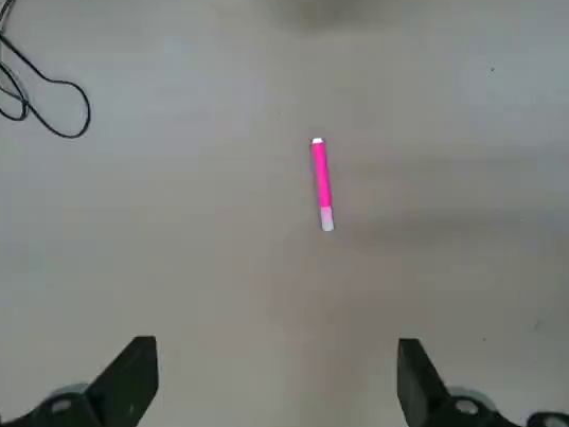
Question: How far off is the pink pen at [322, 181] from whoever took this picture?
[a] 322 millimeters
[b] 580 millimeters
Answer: [b] 580 millimeters

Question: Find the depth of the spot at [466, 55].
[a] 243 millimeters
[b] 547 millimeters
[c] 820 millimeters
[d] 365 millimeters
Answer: [b] 547 millimeters

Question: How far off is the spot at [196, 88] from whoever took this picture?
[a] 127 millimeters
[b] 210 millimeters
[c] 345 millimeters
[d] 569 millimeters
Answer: [d] 569 millimeters

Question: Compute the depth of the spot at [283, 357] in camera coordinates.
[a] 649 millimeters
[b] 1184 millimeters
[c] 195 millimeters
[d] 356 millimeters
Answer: [a] 649 millimeters

